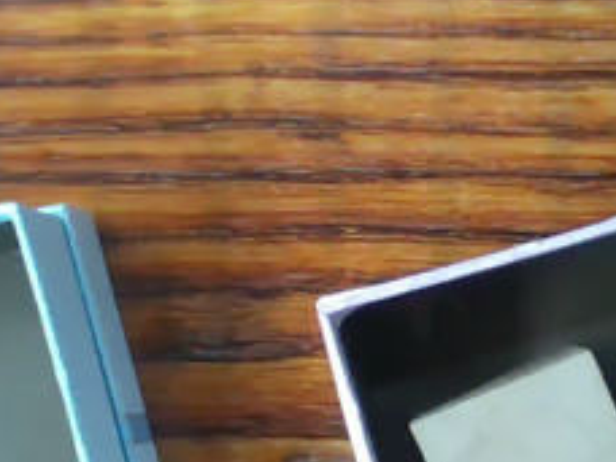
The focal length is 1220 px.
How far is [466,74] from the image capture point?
0.414 m

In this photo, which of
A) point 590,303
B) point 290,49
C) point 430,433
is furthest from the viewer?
point 290,49

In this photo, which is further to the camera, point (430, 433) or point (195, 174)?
point (195, 174)

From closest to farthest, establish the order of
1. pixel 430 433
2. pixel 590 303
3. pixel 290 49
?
1. pixel 430 433
2. pixel 590 303
3. pixel 290 49

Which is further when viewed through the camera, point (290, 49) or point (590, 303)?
point (290, 49)

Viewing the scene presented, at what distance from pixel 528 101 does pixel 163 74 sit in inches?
4.85

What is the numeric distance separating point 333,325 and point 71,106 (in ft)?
0.448

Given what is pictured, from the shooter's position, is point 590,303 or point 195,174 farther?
point 195,174

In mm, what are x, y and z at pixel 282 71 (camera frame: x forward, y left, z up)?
(420, 8, 54)

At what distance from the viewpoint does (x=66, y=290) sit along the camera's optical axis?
370mm

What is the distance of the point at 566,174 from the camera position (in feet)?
1.336

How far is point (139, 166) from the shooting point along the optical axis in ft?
1.389

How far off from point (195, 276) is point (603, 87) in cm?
15.2

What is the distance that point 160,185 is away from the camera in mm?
422

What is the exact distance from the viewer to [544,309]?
1.298 feet

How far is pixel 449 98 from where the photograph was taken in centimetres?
41.3

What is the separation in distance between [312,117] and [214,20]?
0.046 metres

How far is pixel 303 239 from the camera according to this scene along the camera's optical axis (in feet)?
1.364

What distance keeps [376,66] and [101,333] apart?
12.7 centimetres

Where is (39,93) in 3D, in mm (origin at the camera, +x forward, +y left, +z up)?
(429, 89, 46)

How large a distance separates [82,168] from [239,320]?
0.073m

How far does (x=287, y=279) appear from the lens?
0.415 meters

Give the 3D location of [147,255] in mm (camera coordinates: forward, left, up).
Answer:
(421, 54, -8)
